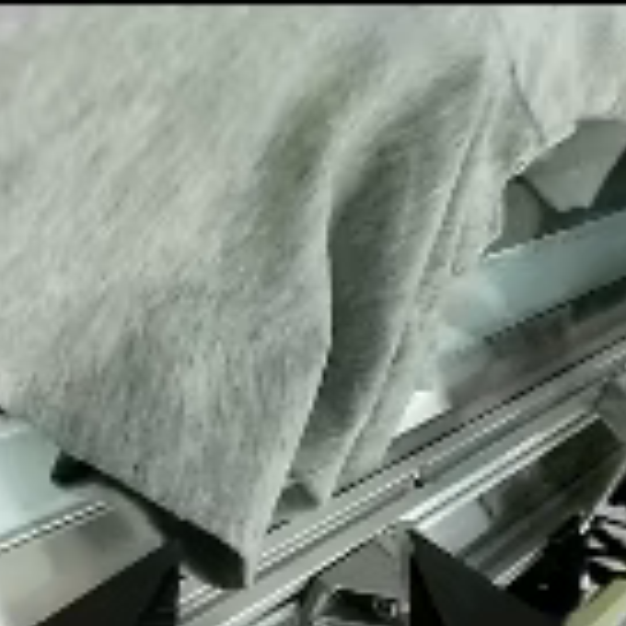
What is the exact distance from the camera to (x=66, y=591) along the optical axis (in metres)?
0.261

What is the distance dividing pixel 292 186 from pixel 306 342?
0.038m

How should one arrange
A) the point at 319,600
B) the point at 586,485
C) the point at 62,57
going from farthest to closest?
the point at 586,485, the point at 319,600, the point at 62,57

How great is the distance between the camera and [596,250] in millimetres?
418

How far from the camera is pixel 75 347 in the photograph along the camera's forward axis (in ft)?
0.649

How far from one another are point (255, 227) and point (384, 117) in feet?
0.123

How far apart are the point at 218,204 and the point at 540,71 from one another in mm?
107

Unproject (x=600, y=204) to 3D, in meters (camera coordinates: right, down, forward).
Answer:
(0.102, -0.038, 0.400)

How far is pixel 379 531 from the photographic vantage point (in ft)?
1.203

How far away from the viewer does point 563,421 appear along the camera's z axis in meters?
0.469

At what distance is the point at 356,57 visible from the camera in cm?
21.2

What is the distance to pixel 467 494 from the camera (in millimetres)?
418

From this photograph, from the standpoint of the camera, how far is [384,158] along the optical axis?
0.797 feet

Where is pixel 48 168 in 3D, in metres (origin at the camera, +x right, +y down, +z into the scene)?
(-0.040, -0.022, 0.170)

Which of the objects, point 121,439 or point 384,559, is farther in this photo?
point 384,559

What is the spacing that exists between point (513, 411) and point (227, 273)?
25.3cm

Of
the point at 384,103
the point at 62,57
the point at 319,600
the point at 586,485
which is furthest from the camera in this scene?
the point at 586,485

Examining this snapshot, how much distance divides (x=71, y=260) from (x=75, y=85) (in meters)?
0.032

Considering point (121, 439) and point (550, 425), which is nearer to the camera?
point (121, 439)

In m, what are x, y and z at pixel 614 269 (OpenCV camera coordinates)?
(0.121, -0.017, 0.450)

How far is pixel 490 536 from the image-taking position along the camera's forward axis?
22.11 inches

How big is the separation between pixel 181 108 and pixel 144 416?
0.213 ft

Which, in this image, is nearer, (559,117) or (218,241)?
(218,241)
